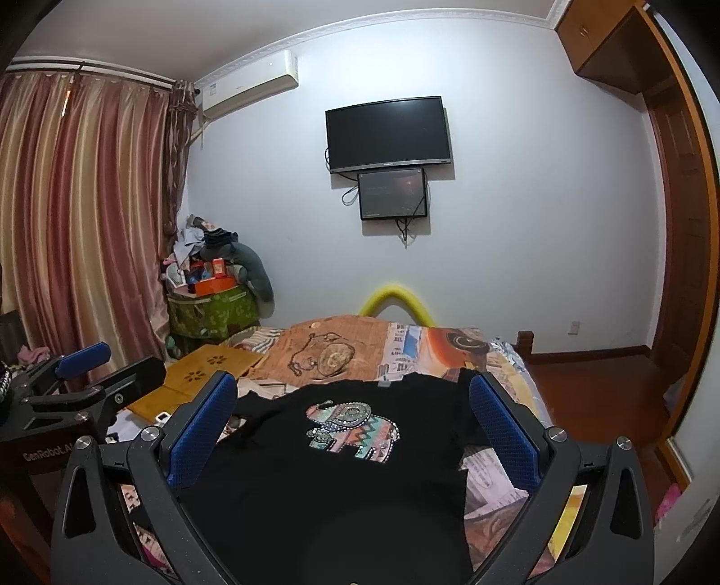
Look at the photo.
I'd like the distance from the camera to the spot at 389,326. [feet] Number only.
3.3

Roughly how far is the spot at 228,117 from the spot at 247,506 in the actual scene in feet? Number only.
7.8

Which of these is closer to the viewer: the spot at 247,506 or the spot at 317,171?
spot at 247,506

How far is the spot at 402,102 from where the picture was taken in feet? Number only.
4.3

